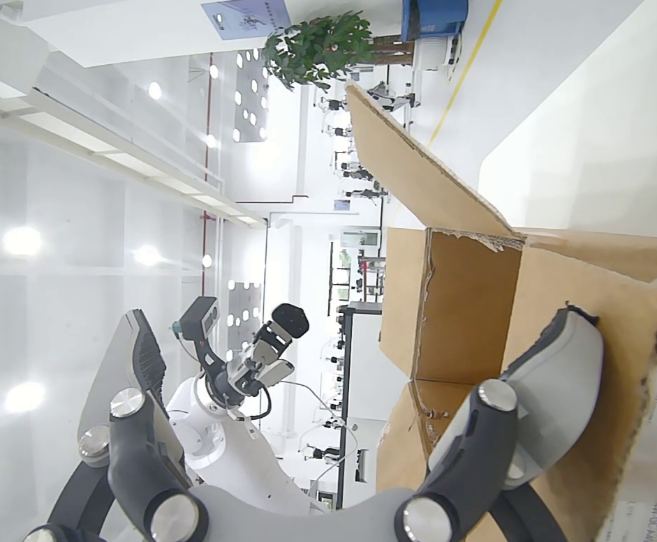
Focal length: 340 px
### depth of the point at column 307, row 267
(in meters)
From the viewpoint of this photo, the point at column 307, row 267 is 5.80 meters away.

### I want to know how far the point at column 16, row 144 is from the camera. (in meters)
In camera coordinates, the point at column 16, row 144 has a depth of 3.12 meters.

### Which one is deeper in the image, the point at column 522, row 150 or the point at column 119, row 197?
Between the point at column 119, row 197 and the point at column 522, row 150, the one lying at greater depth is the point at column 119, row 197.

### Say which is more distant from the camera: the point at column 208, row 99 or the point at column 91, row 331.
Of the point at column 208, row 99 and the point at column 91, row 331, the camera is farther from the point at column 208, row 99.

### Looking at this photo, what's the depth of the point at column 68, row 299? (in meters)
The depth at the point at column 68, row 299 is 3.64 meters.

